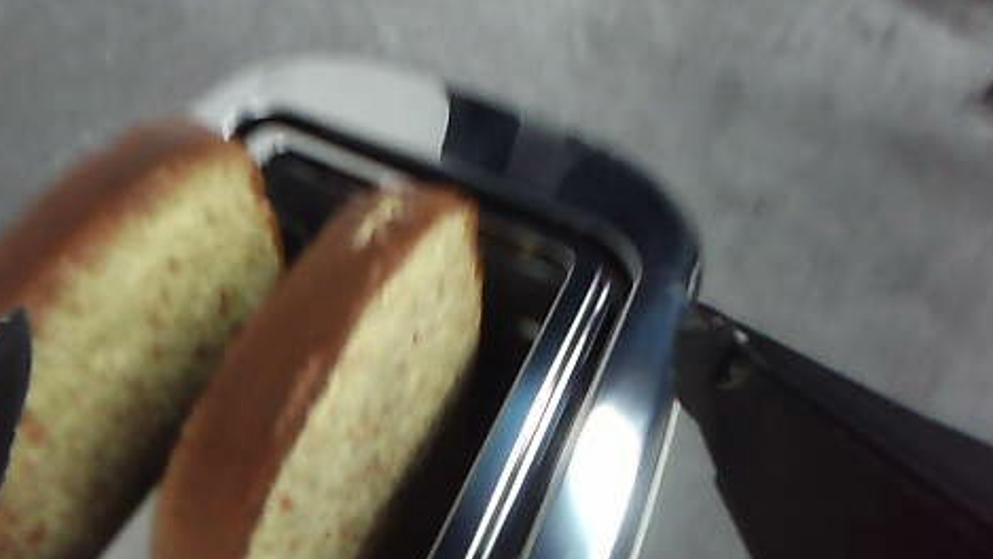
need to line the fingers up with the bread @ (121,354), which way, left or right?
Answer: left
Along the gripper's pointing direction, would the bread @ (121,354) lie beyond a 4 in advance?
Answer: No
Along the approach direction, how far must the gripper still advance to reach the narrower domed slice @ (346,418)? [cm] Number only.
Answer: 3.7
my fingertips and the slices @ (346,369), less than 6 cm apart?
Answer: Yes
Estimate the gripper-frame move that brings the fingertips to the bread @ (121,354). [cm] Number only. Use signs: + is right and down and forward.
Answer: -5.1, 4.3, 6.4
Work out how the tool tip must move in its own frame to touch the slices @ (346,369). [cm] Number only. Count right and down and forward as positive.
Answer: -0.2, 2.8, 3.5
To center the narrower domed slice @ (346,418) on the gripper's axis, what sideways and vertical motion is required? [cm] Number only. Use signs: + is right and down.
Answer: -0.2, 4.0
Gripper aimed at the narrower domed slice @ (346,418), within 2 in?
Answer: Yes
